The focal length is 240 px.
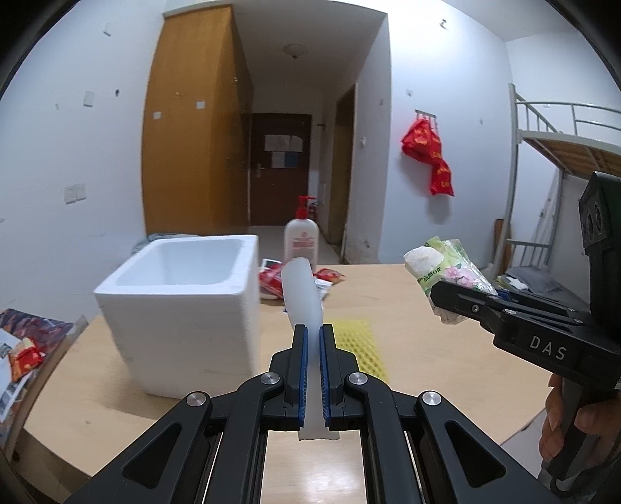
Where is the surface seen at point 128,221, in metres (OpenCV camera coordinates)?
(-1.283, -0.337, 1.289)

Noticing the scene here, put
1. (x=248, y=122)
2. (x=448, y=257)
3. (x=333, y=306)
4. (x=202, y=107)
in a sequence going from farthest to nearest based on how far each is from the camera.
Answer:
(x=248, y=122) > (x=202, y=107) > (x=333, y=306) > (x=448, y=257)

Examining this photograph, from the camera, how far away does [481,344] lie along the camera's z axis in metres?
0.358

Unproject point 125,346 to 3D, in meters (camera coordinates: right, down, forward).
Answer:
(-0.213, 0.087, 0.201)

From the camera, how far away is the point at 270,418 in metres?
0.067

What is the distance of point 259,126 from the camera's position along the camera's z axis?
11.549 feet

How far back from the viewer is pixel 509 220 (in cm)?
115.3

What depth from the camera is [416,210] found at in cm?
172.3

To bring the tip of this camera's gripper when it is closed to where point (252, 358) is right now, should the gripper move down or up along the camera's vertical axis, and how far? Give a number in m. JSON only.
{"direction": "down", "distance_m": 0.058}

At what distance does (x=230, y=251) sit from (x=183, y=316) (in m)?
0.162

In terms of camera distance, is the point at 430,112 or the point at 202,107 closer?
the point at 202,107

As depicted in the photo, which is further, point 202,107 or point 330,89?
point 330,89

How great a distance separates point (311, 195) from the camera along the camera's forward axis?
4.155m

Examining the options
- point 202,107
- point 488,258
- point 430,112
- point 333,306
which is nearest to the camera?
point 333,306

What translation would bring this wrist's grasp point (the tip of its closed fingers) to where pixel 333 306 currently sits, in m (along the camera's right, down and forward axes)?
(0.045, 0.040, 0.352)

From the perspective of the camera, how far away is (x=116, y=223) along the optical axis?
1.133m

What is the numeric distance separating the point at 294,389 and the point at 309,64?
3.566 m

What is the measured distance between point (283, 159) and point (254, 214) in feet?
3.673

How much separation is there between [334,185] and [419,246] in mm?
1595

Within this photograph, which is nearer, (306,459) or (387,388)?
(387,388)

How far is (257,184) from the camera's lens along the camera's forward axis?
3.930 m

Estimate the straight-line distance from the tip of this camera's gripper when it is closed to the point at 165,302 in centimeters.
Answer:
14.3

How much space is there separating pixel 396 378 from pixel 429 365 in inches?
2.64

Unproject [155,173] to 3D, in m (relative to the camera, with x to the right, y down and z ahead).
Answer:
(-1.172, -0.722, 1.400)

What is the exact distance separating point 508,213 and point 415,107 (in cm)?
103.2

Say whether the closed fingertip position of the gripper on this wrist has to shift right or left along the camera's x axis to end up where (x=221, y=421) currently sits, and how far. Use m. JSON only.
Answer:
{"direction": "left", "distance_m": 0.030}

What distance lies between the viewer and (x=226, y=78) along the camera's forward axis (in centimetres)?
145.6
